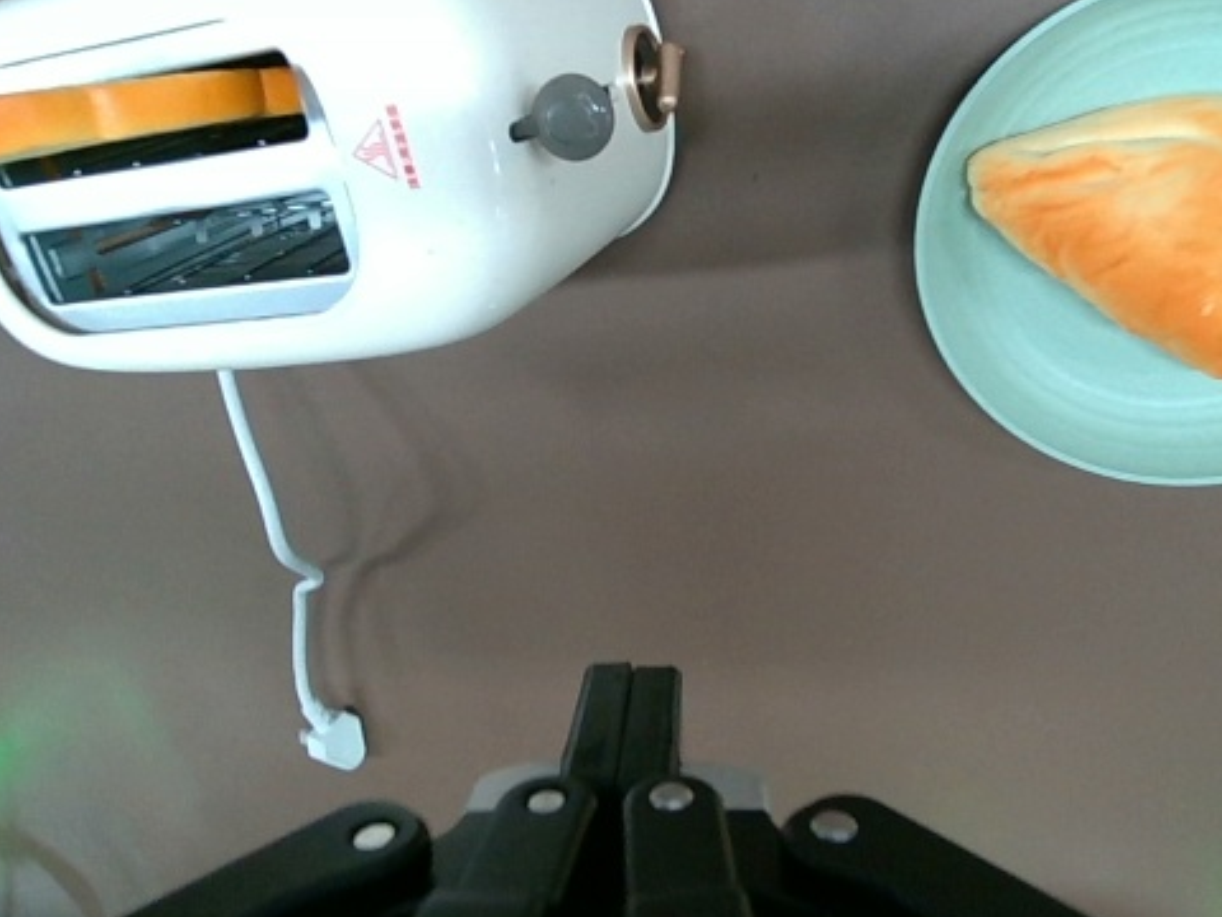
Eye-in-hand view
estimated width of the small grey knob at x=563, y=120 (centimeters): 2.3
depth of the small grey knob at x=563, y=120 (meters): 0.276
